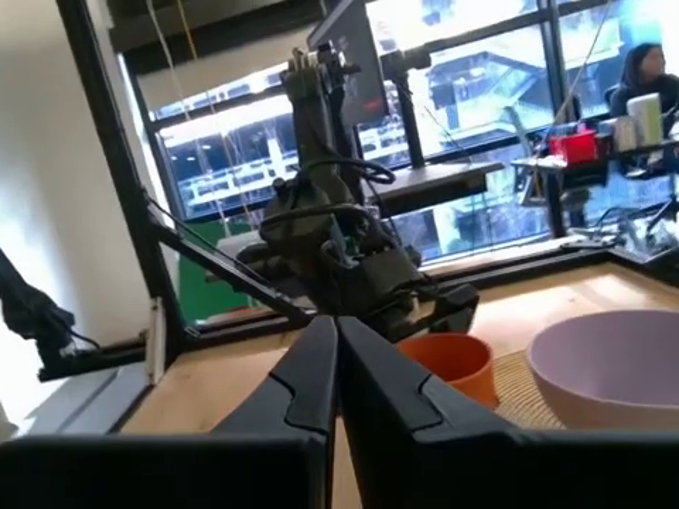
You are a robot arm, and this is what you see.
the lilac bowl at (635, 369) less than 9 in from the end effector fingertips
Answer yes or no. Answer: No.
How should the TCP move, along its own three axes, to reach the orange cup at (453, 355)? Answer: 4.5 in to the right; 5.6 in down; 8.4 in forward.
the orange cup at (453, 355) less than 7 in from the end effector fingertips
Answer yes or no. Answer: No.
